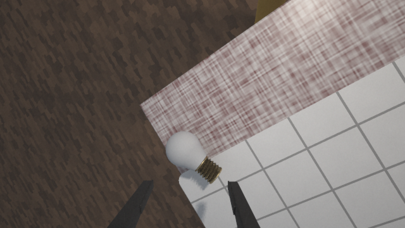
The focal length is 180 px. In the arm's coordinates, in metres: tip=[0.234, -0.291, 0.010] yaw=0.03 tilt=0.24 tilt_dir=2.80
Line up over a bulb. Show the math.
Bulb: pixel (191, 155)
Spot straight below the gripper: (205, 158)
Error right in the picture ≈ -0.015 m
Error up in the picture ≈ 0.006 m
Picture right, in the arm's axes = (cos(yaw), sin(yaw)) = (cos(0.03), sin(0.03)) = (1.000, 0.030)
Picture up, in the arm's axes = (-sin(yaw), cos(yaw)) = (-0.030, 1.000)
Move = error right * picture right + error up * picture up = -0.015 * (1.000, 0.030) + 0.006 * (-0.030, 1.000) = (-0.015, 0.006) m
Target = tip + move = (0.234, -0.291) + (-0.015, 0.006) = (0.219, -0.285) m
Length of the move = sqrt((-0.015)^2 + 0.006^2) = 0.016 m
Lined up before moving (within 0.02 m)? 0.016 < 0.02, so yes
